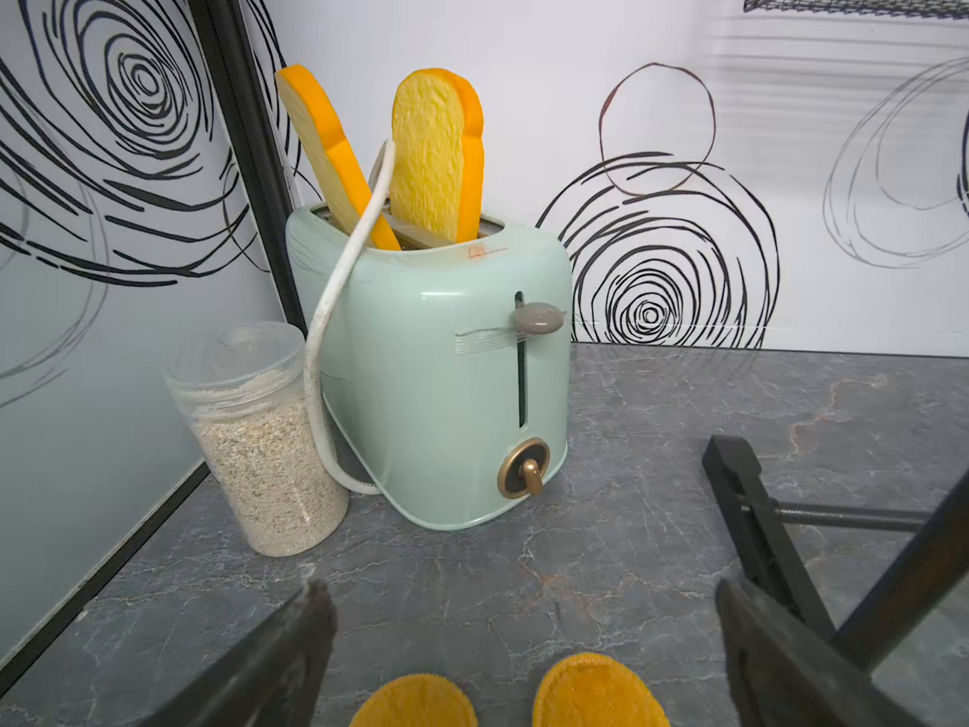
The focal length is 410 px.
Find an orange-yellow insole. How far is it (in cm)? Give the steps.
Pixel: (590, 692)
Edges: (538, 690), (648, 690)
Apparent size = 648 - 538 = 110 px
True size ≈ 5.2 cm
Distance from the camera = focal length · true size / apparent size = 410 · 5.2 / 110 = 19.4 cm
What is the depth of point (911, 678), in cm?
20.4
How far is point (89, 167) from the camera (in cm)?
28.6
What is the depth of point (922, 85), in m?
0.398
